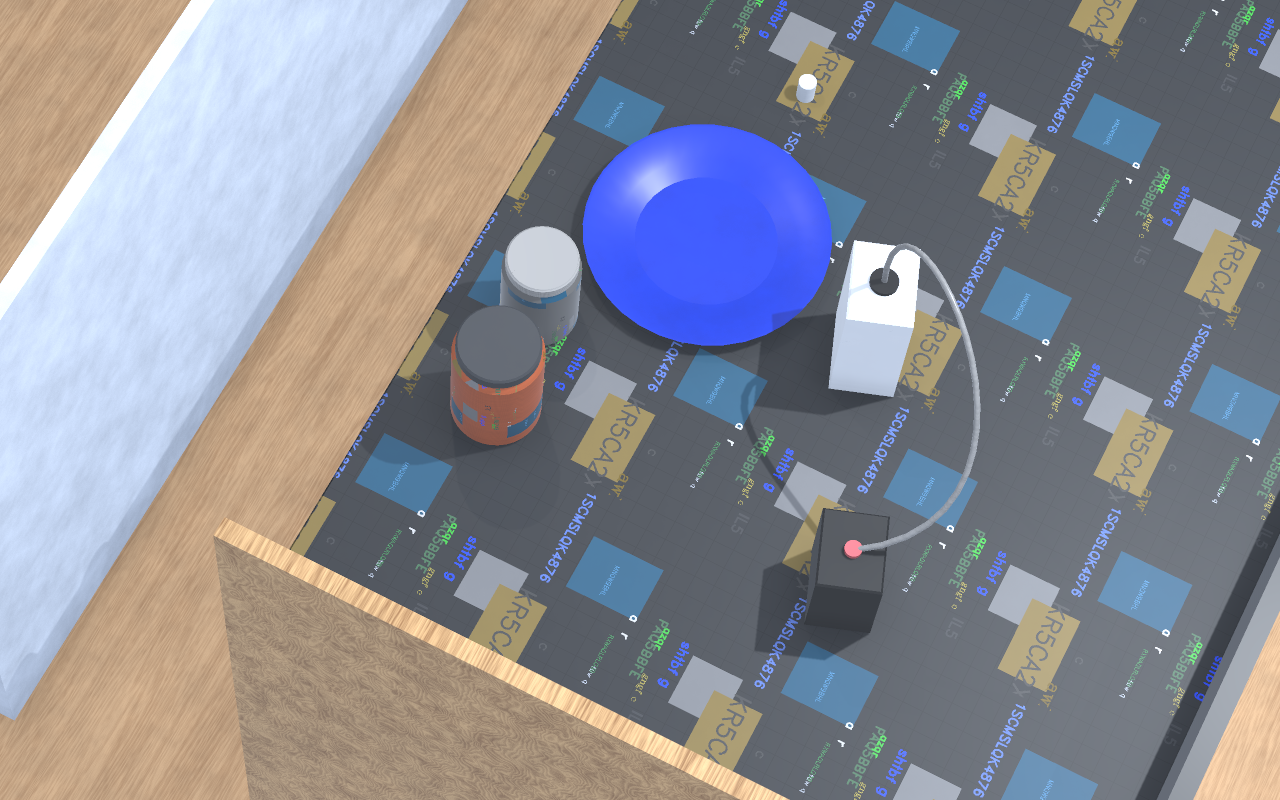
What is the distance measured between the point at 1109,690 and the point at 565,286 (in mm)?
650

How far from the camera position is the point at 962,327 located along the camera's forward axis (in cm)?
311.6

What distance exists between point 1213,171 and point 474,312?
811 mm

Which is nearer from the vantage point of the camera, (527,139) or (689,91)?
(689,91)

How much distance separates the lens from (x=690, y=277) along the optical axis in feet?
11.275

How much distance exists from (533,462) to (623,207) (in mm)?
293

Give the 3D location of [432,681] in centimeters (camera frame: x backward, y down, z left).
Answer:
(-308.8, 25.4, 18.7)

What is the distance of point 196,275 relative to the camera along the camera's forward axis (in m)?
3.769

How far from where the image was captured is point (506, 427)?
3.308m

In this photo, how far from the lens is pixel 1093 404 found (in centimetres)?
340.7

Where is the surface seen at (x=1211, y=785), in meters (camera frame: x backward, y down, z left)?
(-3.945, 0.444, -0.658)

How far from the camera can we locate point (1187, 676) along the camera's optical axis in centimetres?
329.0

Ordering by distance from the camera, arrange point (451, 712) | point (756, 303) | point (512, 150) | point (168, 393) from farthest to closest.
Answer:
point (512, 150) > point (168, 393) > point (756, 303) > point (451, 712)

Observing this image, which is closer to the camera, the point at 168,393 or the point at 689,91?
the point at 689,91

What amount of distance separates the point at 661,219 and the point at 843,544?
0.437 metres

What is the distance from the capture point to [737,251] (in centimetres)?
345.2

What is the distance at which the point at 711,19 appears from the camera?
11.716ft
